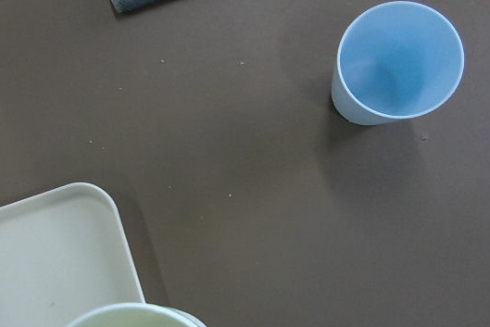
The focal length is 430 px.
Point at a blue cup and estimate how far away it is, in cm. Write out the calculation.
Pixel: (399, 52)
Opposite edges: (336, 62), (463, 62)
Size in the image = 463 − 336 = 127 px
True size ≈ 9.5 cm
Depth = focal length × true size / size in the image = 430 × 9.5 / 127 = 32.2 cm
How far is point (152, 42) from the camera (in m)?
0.38
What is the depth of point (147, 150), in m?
0.37
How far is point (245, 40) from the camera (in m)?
0.37
